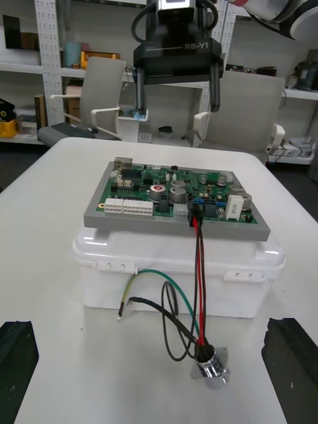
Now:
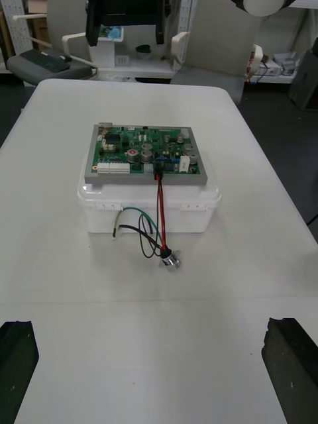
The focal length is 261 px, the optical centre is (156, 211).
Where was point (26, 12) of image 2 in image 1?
[63, 94]
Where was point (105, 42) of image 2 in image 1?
[130, 121]
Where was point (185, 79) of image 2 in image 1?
hidden
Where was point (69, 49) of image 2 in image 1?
[96, 122]
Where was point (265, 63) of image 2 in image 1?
[283, 145]
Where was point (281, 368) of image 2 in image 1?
on the gripper
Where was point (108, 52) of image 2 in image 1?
[132, 129]
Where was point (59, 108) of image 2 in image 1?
[76, 162]
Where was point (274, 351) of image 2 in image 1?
on the gripper
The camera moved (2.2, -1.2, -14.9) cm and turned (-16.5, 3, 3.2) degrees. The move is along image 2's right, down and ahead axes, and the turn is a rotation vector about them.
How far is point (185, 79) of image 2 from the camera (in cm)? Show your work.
Same point in image 1: hidden, so can't triangulate
Estimated depth ≈ 180.2 cm
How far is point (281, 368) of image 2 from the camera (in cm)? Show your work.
Same point in image 1: it moves with the camera, so can't triangulate
Estimated depth ≈ 9.2 cm
